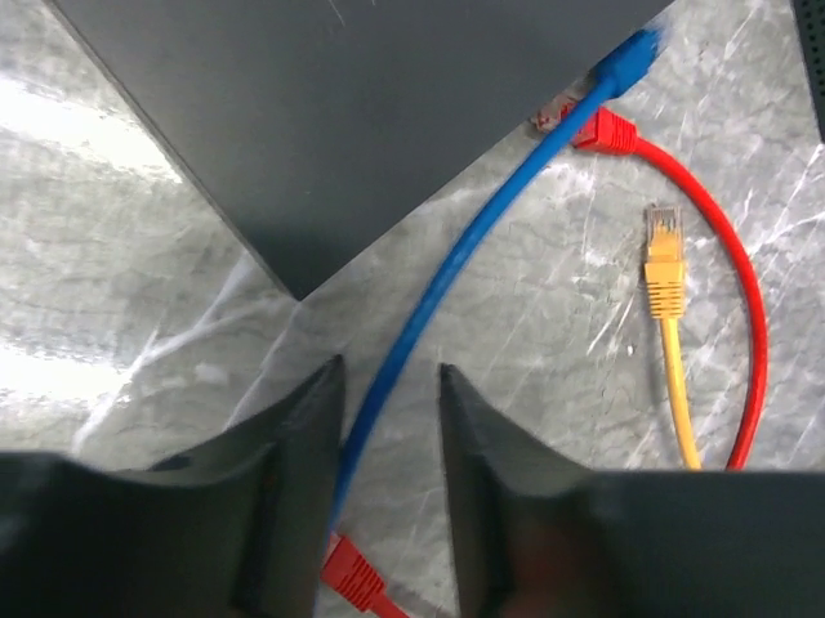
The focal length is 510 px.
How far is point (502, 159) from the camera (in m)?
0.166
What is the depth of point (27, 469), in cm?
3.4
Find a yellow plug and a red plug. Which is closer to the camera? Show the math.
Yellow plug: pixel (665, 241), depth ≈ 19.0 cm
Red plug: pixel (348, 573), depth ≈ 15.2 cm
Comparison: 15.2 < 19.0
Answer: red plug
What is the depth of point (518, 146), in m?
0.168
